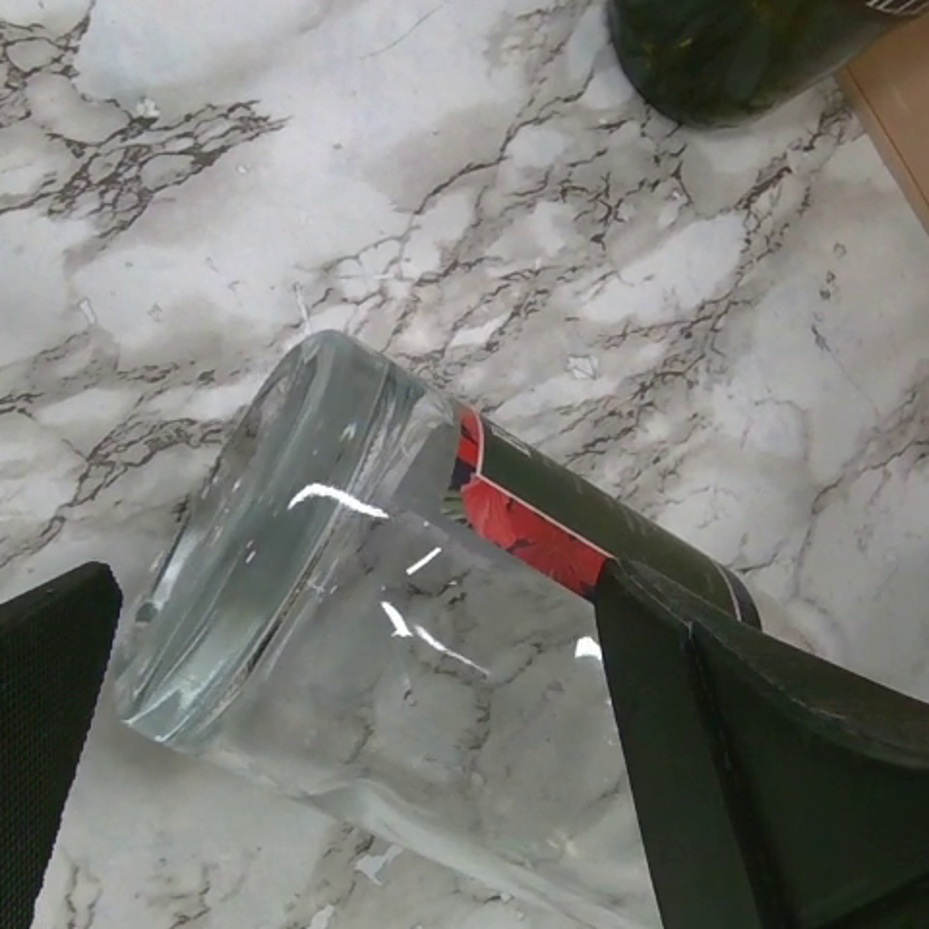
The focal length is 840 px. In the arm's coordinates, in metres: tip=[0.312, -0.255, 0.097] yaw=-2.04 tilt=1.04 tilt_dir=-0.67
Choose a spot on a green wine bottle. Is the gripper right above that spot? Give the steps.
Green wine bottle: at (720, 57)
Going straight down, the gripper lands at: (263, 583)
Gap right in the image ≈ 0.129 m
Gap up in the image ≈ 0.159 m
Image right, in the arm's axes = (cos(yaw), sin(yaw)) = (cos(-2.04), sin(-2.04)) = (-0.452, -0.892)
Image up, in the arm's axes = (-sin(yaw), cos(yaw)) = (0.892, -0.452)
Move = gap right × image right + gap up × image up = 0.129 × (-0.452, -0.892) + 0.159 × (0.892, -0.452) = (0.084, -0.187) m
New position = tip + move = (0.312, -0.255) + (0.084, -0.187) = (0.396, -0.442) m
Length of the move = √(0.084² + (-0.187)²) = 0.205 m
Lined up (within 0.02 m)? 0.205 ≥ 0.02, so no
